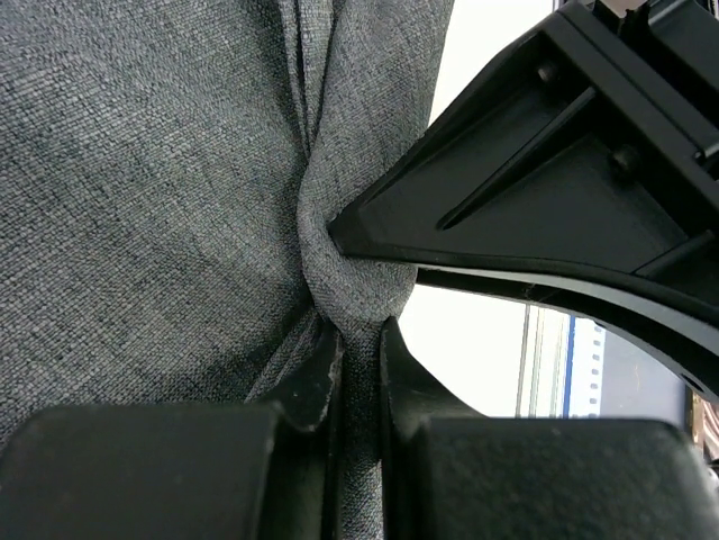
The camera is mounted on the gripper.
Estimate the camera's range to the napkin near <147, 181>. I need it in mm.
=> 113 mm.
Along the viewing direction, how far away is pixel <691, 197>, in mm?
=> 86 mm.
camera to pixel <602, 153> distance pls
I need it in mm.
=> 105 mm.
pixel <308, 306> or pixel <598, 257> nearer to camera
=> Pixel <598, 257>.
I'm checking: pixel <357, 104> further than 300 mm from the camera?
=> No.
pixel <360, 374> or pixel <647, 125> nearer to camera
=> Pixel <647, 125>.
What is the direct line distance between pixel <598, 257> and the napkin near <147, 181>, in mm?
=> 112 mm.
